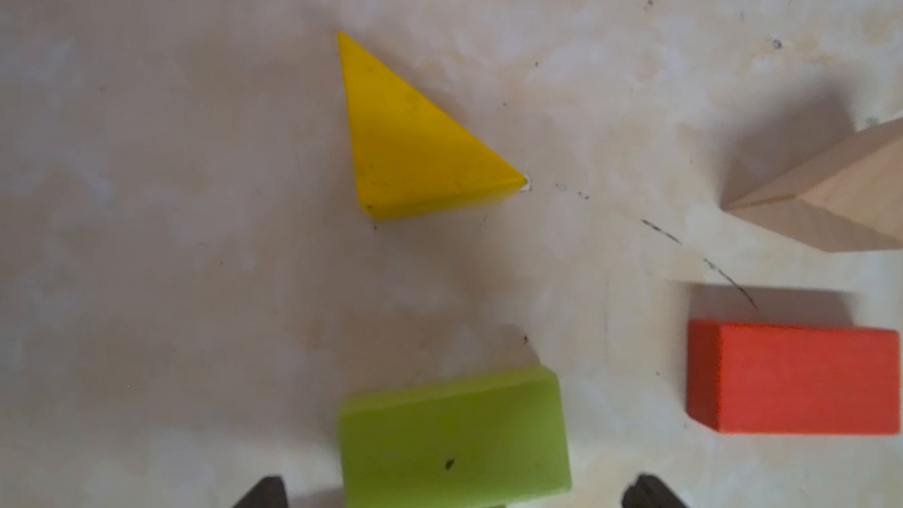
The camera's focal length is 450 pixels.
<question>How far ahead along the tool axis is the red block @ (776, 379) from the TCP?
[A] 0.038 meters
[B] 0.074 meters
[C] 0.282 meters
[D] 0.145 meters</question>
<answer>[A] 0.038 meters</answer>
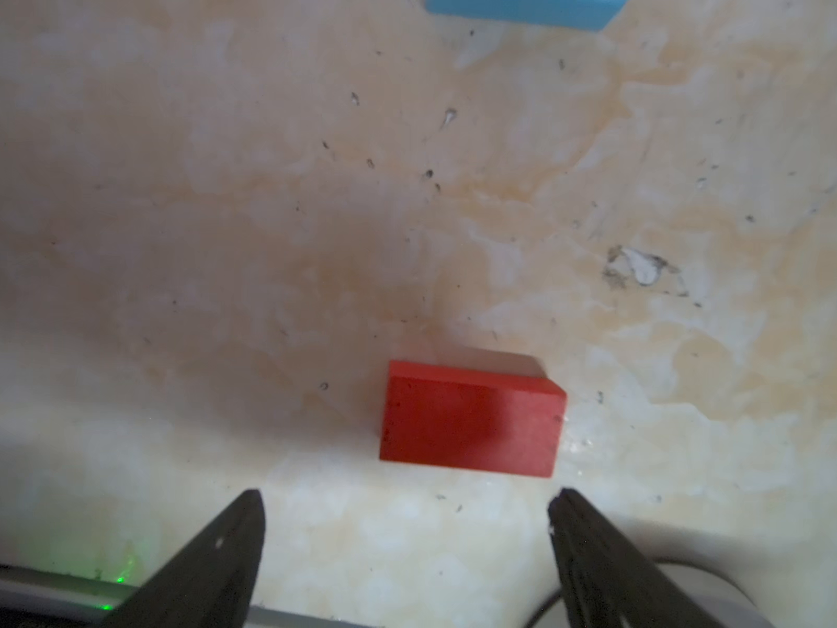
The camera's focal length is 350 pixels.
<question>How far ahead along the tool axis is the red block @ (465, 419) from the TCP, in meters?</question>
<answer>0.027 meters.</answer>
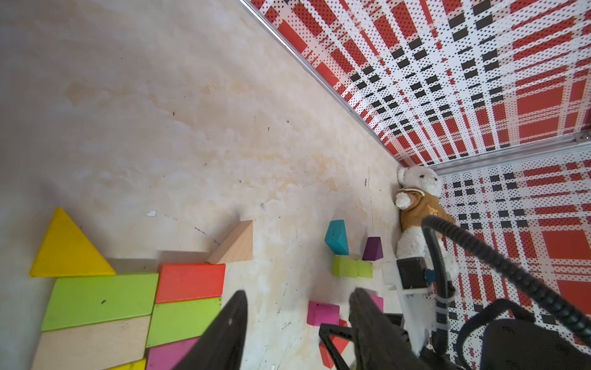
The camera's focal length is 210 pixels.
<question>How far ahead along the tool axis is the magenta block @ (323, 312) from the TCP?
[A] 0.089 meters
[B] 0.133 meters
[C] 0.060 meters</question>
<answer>[B] 0.133 meters</answer>
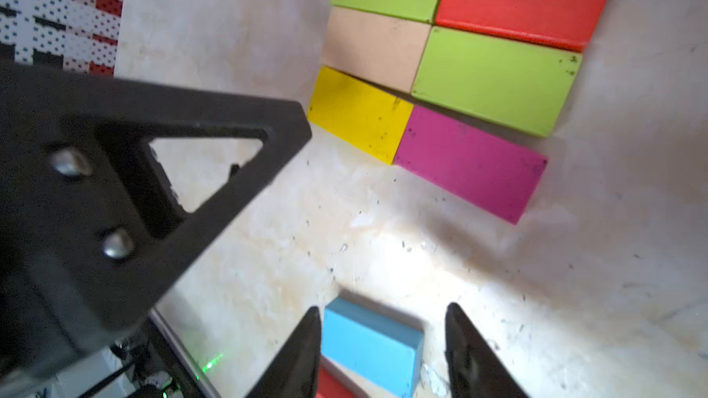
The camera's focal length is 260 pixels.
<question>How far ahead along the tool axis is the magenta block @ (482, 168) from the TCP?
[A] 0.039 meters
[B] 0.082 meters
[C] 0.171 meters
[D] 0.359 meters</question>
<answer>[A] 0.039 meters</answer>
